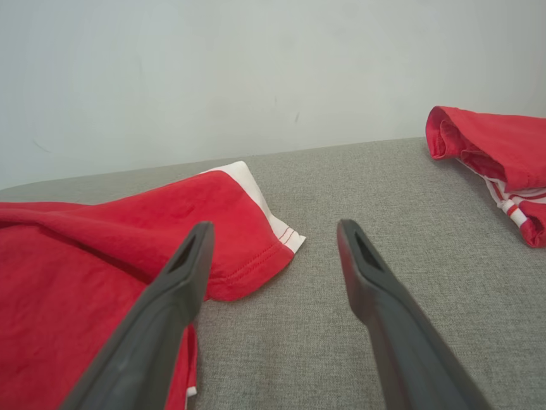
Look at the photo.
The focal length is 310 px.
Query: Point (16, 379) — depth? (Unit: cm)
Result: About 14.4 cm
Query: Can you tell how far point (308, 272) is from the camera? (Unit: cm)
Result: About 21.3 cm
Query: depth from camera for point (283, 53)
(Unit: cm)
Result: About 50.8 cm
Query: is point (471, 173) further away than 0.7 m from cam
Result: No
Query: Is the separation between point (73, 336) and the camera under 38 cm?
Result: Yes
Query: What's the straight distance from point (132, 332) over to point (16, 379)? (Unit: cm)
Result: About 13.2 cm
